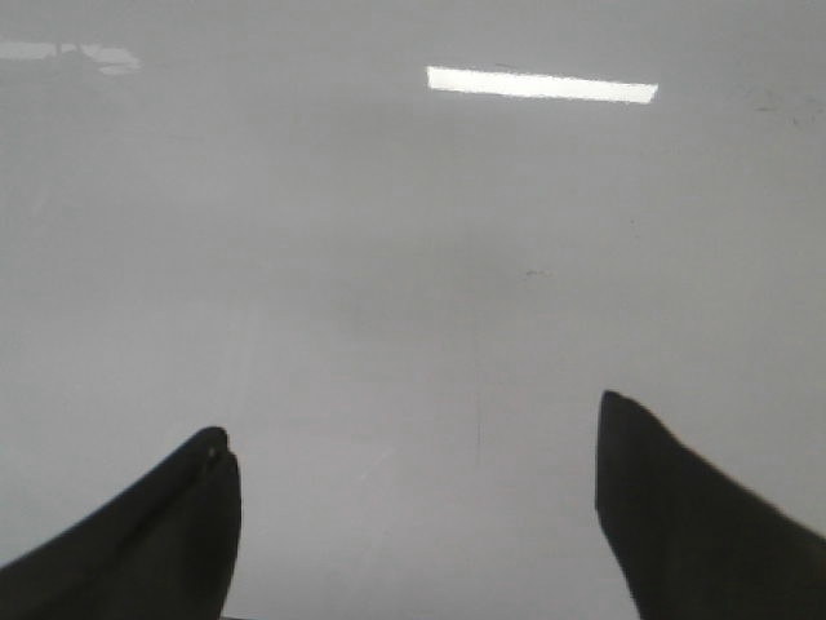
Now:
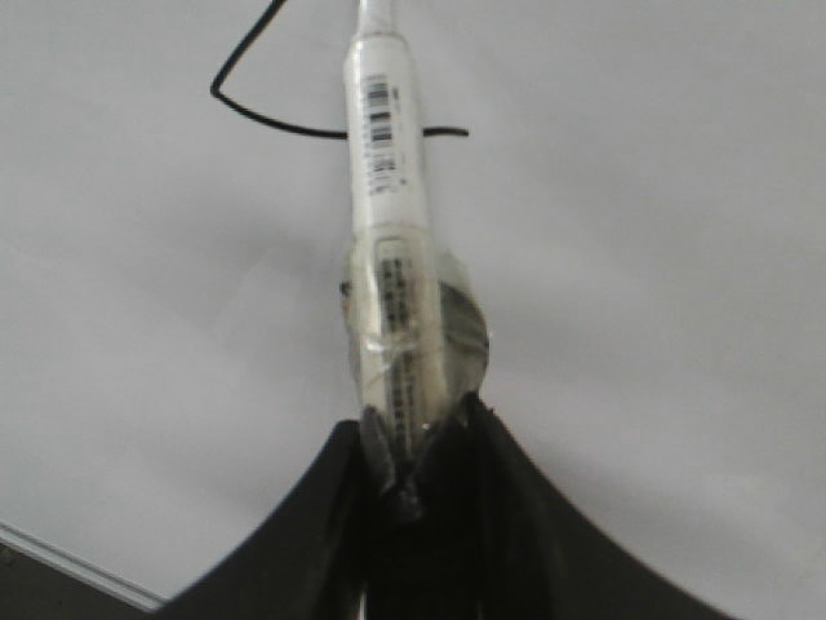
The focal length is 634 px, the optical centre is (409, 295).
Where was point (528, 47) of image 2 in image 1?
[257, 116]
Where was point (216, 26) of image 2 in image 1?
[118, 139]
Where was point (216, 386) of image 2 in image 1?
[139, 359]
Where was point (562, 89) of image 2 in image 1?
[276, 130]
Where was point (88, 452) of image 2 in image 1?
[52, 458]
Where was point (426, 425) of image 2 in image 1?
moved
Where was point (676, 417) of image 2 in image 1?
[382, 278]
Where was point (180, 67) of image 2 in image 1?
[101, 163]
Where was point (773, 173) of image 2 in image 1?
[366, 143]
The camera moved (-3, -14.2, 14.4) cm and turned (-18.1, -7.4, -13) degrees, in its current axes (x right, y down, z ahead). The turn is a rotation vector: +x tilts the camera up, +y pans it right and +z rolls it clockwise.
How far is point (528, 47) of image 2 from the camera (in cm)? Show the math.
In image 1: (257, 116)
Lens distortion: small
Without the rotation = (257, 116) rotated by (18.1, 7.4, 13) degrees = (399, -149)
Parallax in y = -149 − 47 = -196 px
Pixels from centre = -149 − 295 = -444 px
Depth = (focal length × move down − pixels from centre × move ahead) / parallax = (634 × (-14.2) − (-444) × 14.4) / (-196) = (-9002.8 − (-6393.6)) / (-196) = -2609.2 / (-196) = 13.3 cm
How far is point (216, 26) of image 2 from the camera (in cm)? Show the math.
In image 1: (118, 139)
Lens distortion: small
Without the rotation = (118, 139) rotated by (18.1, 7.4, 13) degrees = (246, -147)
Parallax in y = -147 − 26 = -173 px
Pixels from centre = -147 − 295 = -442 px
Depth = (focal length × move down − pixels from centre × move ahead) / parallax = (634 × (-14.2) − (-442) × 14.4) / (-173) = (-9002.8 − (-6364.8)) / (-173) = -2638 / (-173) = 15.2 cm
